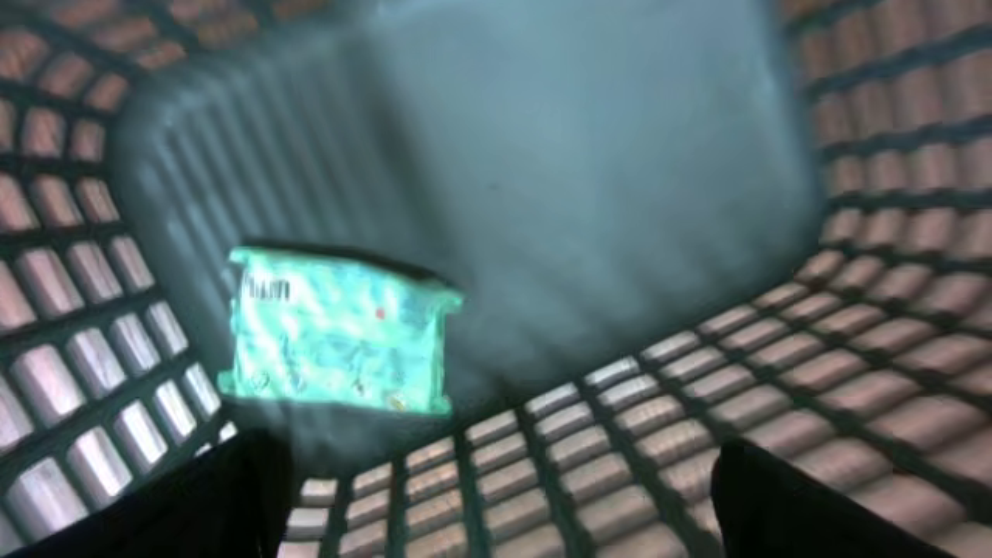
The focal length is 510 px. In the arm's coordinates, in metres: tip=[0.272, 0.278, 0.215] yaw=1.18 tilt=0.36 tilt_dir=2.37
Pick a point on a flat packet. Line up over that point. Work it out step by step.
Flat packet: at (343, 332)
Where the gripper would land: (451, 306)
Offset right in the image ≈ -0.055 m
Offset up in the image ≈ -0.013 m
Image right, in the arm's axes = (cos(yaw), sin(yaw)) = (cos(1.18), sin(1.18)) = (0.381, 0.925)
Image up, in the arm's axes = (-sin(yaw), cos(yaw)) = (-0.925, 0.381)
Move = offset right * image right + offset up * image up = -0.055 * (0.381, 0.925) + (-0.013) * (-0.925, 0.381) = (-0.009, -0.056) m
Goal = tip + move = (0.272, 0.278) + (-0.009, -0.056) = (0.263, 0.222) m
Length of the move = sqrt((-0.009)^2 + (-0.056)^2) = 0.057 m
Lined up to begin with (within 0.02 m)? 0.057 >= 0.02, so no
